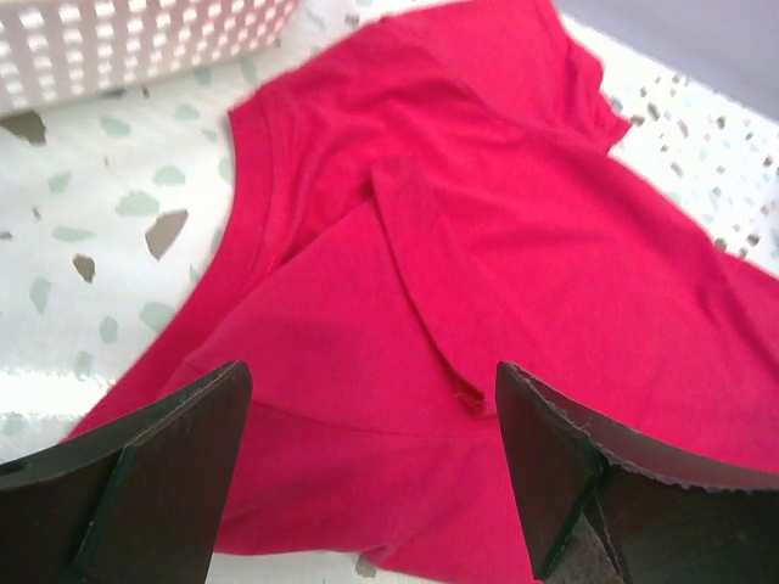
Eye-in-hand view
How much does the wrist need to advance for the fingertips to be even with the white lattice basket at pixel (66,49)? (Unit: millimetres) 105mm
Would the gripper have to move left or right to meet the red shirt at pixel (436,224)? right
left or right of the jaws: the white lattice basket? left
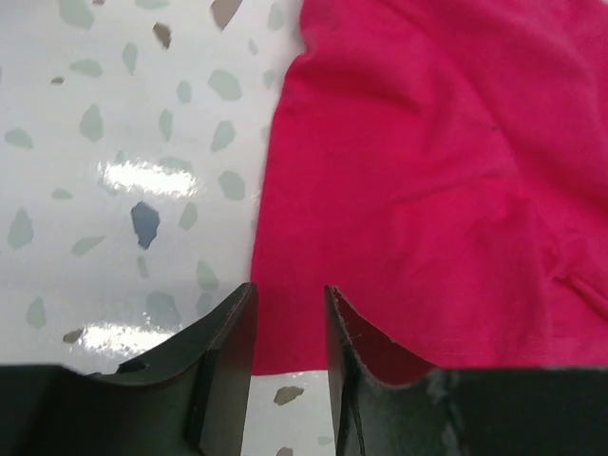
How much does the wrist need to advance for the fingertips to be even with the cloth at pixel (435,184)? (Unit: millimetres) 66mm
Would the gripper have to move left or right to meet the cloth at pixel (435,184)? right
